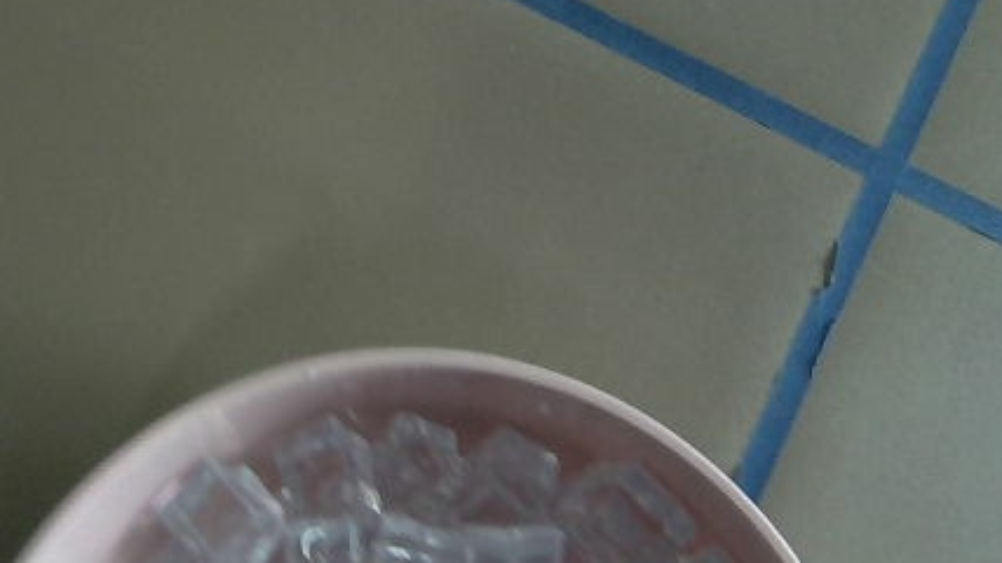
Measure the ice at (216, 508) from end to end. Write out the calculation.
True size: about 2.8 cm
Endpoints: (188, 480), (266, 558)
Apparent size = sqrt((266 - 188)^2 + (558 - 480)^2) = 110 px
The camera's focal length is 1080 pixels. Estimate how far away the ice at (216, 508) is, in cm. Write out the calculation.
Depth = focal length * true size / apparent size = 1080 * 2.8 / 110 = 27.5 cm
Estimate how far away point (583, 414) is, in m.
0.252
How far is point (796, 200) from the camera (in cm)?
35.1
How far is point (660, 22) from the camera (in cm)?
35.7
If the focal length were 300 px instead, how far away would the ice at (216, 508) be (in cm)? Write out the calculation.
Depth = focal length * true size / apparent size = 300 * 2.8 / 110 = 7.6 cm
